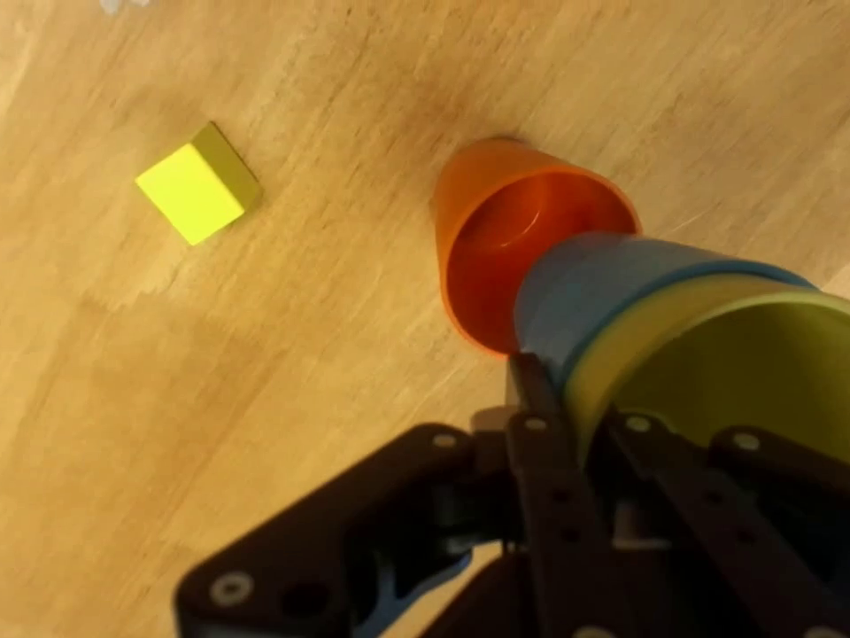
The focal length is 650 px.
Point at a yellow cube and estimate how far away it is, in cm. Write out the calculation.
Position in the image: (194, 190)
Edges: (164, 216), (241, 158)
Size in the image = √((241 - 164)² + (216 - 158)²) = 96 px
Actual size ≈ 4.1 cm
Depth = focal length × actual size / size in the image = 650 × 4.1 / 96 = 27.8 cm
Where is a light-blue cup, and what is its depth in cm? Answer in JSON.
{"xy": [593, 276], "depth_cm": 17.1}
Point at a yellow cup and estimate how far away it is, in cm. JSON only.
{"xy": [780, 382], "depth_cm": 17.9}
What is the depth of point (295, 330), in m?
0.331
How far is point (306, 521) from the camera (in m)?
0.098
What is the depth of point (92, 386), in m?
0.330
